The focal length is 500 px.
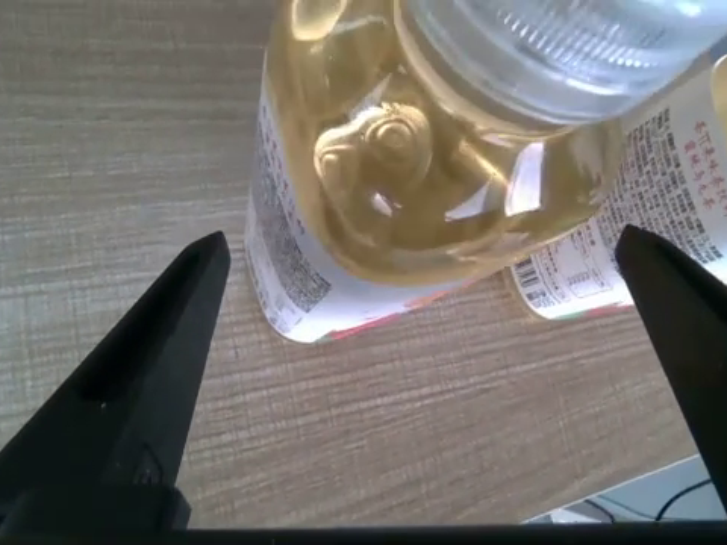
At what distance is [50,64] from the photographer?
0.212 metres

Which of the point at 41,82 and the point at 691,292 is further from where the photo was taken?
the point at 41,82

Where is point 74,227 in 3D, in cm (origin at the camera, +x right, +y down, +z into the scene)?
(-11.5, -1.8, 20.0)

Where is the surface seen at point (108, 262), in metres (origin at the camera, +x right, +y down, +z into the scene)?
(-0.102, -0.004, 0.200)

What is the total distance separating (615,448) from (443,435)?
0.313 feet

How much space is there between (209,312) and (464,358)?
152 millimetres

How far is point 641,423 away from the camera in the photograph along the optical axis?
25.2 centimetres

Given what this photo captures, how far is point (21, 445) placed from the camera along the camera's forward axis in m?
0.068

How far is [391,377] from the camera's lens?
0.221 m

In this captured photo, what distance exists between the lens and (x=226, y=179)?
22.3 cm

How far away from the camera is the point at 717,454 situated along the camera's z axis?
0.082 metres

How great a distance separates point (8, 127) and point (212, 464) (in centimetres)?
15.7

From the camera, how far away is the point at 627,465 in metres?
0.241

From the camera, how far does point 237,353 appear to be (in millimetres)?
206

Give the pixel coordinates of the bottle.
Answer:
[383, 167]

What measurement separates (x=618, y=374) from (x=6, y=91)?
1.028ft

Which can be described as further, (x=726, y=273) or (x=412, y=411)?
(x=412, y=411)

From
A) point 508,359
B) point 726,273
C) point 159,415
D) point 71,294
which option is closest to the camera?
point 159,415
